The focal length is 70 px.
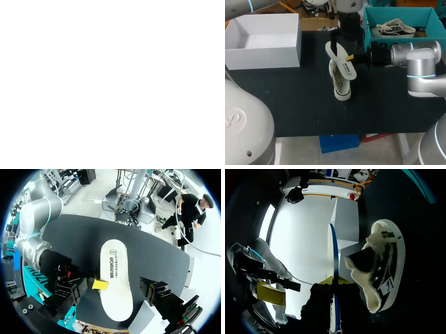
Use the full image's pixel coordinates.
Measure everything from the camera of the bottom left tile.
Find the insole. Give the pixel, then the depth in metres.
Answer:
[116,279], 0.169 metres

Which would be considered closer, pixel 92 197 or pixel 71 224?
pixel 71 224

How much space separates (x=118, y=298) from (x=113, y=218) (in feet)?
3.531

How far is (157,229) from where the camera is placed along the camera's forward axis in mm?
1107

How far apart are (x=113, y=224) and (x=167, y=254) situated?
356mm

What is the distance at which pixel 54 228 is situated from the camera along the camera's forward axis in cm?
34.2

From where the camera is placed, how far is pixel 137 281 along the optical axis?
1.096 ft

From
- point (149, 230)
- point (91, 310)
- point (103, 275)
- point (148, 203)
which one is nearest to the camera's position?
point (103, 275)

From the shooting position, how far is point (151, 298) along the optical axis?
0.062 metres

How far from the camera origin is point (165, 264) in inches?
13.50

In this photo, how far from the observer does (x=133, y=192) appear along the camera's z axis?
0.672m

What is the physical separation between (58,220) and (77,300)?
509 mm

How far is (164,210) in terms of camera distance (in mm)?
1172

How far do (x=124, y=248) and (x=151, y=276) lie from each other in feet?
0.909

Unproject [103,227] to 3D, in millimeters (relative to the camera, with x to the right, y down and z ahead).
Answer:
(-46, -132, 347)

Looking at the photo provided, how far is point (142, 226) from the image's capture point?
1075mm

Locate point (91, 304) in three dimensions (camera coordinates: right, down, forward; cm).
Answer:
(-12.0, 28.3, 32.1)

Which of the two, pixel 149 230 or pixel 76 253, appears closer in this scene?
pixel 76 253
